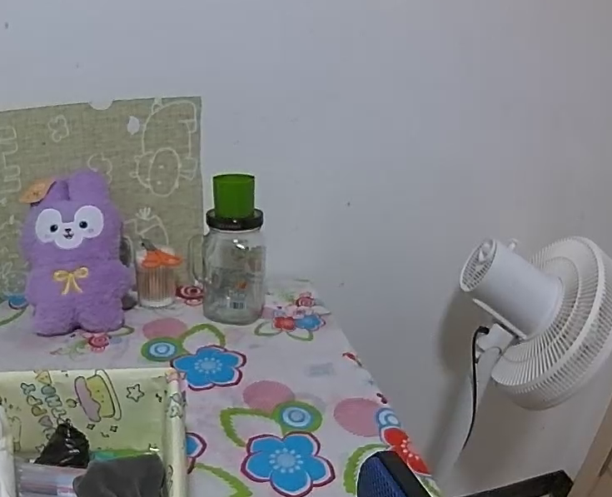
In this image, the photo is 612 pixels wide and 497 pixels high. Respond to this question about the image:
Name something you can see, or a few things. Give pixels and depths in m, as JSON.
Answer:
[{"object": "white floor fan", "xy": [550, 319], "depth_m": 0.726}, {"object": "plush", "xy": [76, 259], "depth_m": 0.583}]

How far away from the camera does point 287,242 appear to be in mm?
789

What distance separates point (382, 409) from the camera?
50.0 centimetres

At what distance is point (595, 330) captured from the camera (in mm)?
647

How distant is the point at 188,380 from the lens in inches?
20.36

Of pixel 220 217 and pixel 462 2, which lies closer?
pixel 220 217

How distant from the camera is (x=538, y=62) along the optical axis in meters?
0.823

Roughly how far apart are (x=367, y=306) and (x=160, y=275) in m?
0.370

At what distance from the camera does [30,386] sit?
33.6 centimetres

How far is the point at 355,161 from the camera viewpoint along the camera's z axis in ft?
2.558

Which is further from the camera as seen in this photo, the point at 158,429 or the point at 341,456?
the point at 341,456

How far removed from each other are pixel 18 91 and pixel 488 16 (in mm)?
741

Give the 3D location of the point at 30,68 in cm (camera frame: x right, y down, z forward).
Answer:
(-35.4, -25.8, 59.5)

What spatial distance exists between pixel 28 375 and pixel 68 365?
0.630 feet

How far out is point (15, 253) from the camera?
665 mm

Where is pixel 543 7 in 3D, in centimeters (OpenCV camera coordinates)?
(45.9, -43.7, 79.3)

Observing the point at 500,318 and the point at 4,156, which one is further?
the point at 500,318

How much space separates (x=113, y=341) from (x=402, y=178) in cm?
50.4
